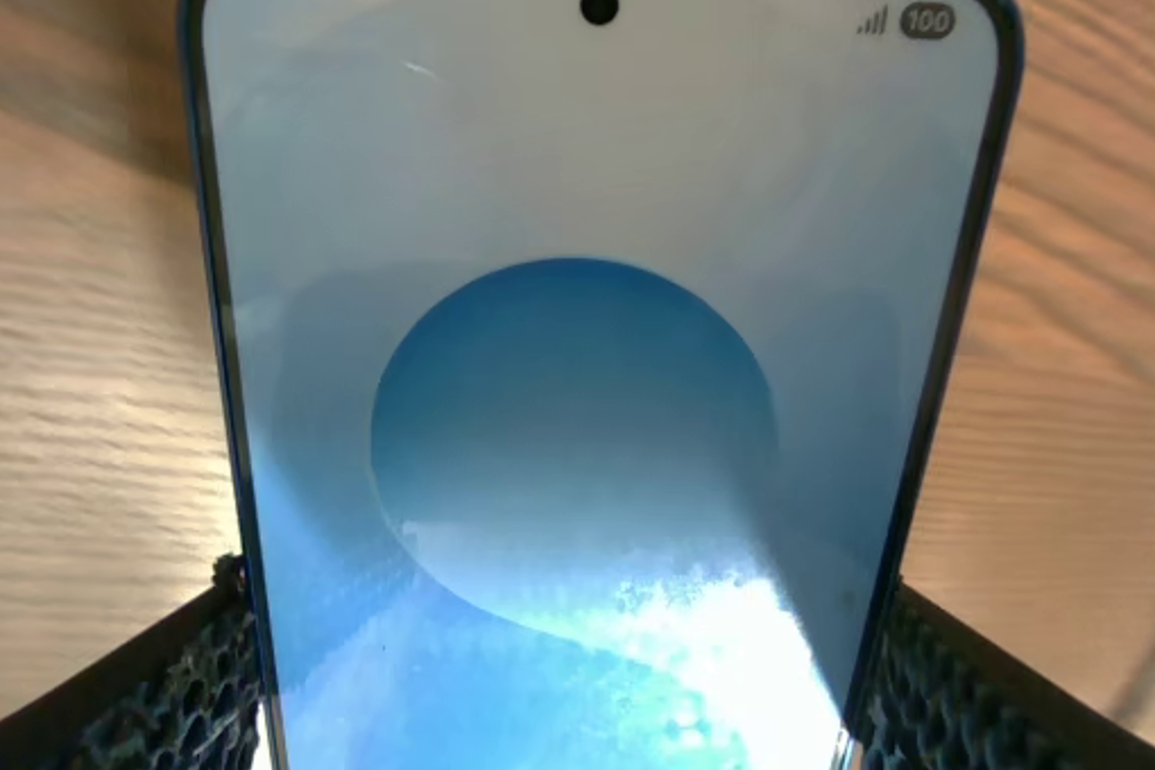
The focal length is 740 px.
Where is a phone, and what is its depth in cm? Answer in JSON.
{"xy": [599, 182], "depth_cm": 6.8}
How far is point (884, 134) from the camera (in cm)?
6.6
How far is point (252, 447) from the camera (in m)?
0.079
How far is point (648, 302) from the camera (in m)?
0.072
